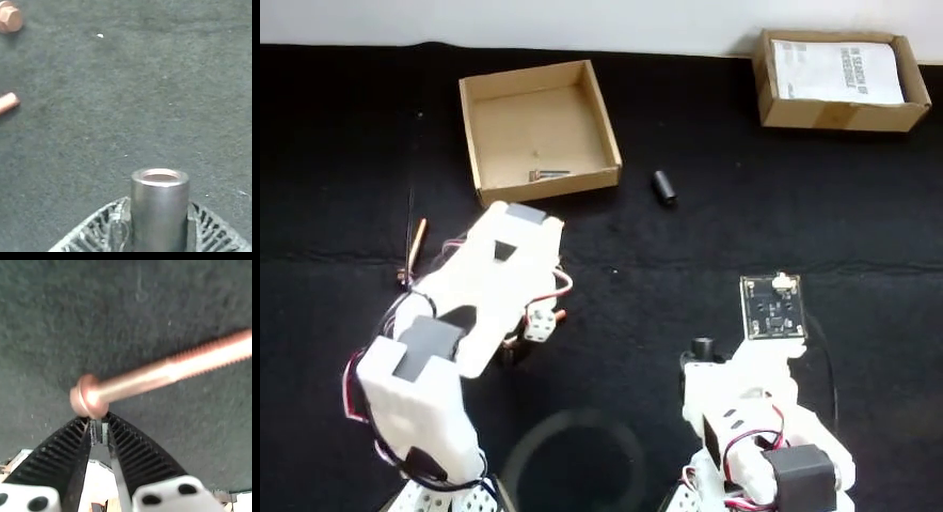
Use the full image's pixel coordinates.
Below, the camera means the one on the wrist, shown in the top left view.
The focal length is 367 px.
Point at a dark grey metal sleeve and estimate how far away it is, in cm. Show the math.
Location: (159, 240)
Edges: (132, 229), (187, 229)
Size in the image = 187 - 132 = 55 px
Real size: about 1.8 cm
Distance from the camera = focal length * real size / size in the image = 367 * 1.8 / 55 = 12.0 cm
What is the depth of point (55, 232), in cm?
22.9
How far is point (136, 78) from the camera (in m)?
0.247
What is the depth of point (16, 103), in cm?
25.1
